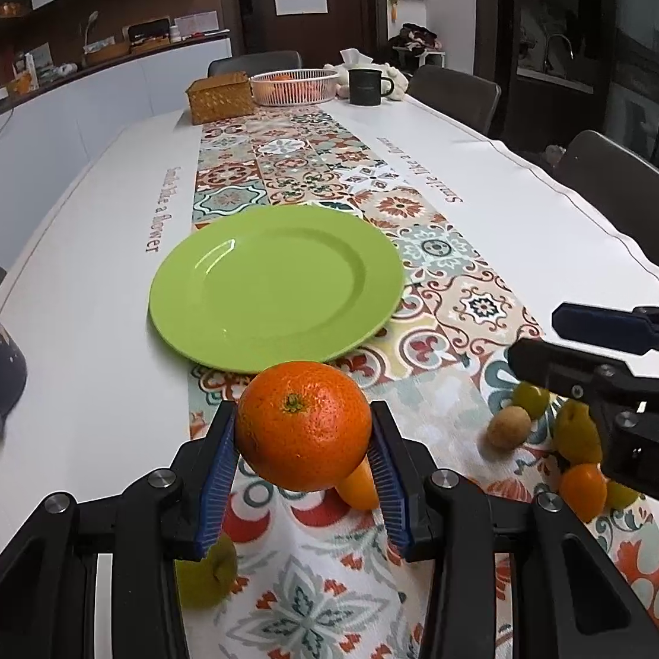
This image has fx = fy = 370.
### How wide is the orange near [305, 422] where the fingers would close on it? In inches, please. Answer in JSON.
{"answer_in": 1.5}

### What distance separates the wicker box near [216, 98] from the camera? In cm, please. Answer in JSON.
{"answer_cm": 75.8}

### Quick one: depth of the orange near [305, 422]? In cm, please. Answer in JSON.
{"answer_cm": 9.3}

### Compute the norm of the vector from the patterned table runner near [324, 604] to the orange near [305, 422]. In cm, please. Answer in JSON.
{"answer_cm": 13.4}

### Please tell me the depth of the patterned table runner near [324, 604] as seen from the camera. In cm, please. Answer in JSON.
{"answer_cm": 14.7}

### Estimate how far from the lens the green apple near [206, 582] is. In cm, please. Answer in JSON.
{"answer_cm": 13.0}

